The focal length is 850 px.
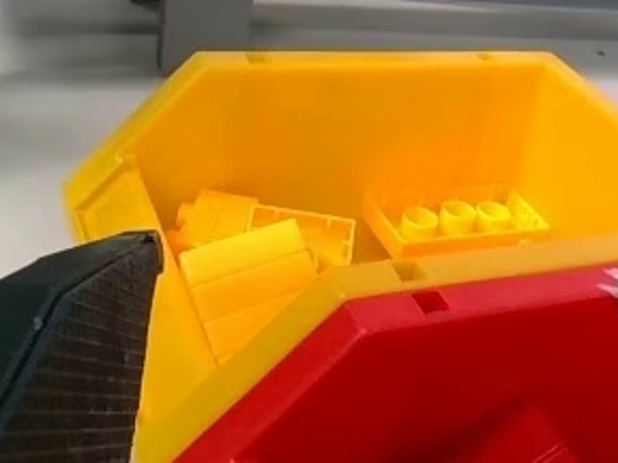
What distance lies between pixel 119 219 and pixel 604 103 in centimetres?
16.8

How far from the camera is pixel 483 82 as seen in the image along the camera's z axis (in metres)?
0.308

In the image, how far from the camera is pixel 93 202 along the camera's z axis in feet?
0.864

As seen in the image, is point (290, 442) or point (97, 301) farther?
point (290, 442)

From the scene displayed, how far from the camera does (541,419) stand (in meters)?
0.202

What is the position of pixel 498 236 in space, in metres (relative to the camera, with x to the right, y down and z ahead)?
(0.070, 0.002, 0.306)

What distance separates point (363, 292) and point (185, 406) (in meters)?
0.047

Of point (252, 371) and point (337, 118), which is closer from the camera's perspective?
point (252, 371)

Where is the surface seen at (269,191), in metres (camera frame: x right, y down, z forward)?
(-0.013, -0.014, 0.289)

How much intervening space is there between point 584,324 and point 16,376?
15.7 cm

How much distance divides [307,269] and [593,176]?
123 mm

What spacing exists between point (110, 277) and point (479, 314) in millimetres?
111

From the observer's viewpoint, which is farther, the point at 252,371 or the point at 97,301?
the point at 252,371

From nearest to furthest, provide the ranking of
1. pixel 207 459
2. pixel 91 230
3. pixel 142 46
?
pixel 207 459 → pixel 91 230 → pixel 142 46

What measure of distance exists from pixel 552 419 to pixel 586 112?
0.125 m

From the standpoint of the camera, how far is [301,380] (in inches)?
6.73

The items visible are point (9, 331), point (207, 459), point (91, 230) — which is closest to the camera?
point (9, 331)

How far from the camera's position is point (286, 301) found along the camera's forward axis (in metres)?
0.217

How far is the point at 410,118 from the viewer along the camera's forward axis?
11.89 inches

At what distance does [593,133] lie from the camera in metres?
0.289

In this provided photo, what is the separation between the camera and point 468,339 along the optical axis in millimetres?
183

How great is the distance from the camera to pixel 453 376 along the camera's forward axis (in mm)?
188

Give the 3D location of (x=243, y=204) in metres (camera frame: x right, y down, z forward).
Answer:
(-0.021, -0.009, 0.275)
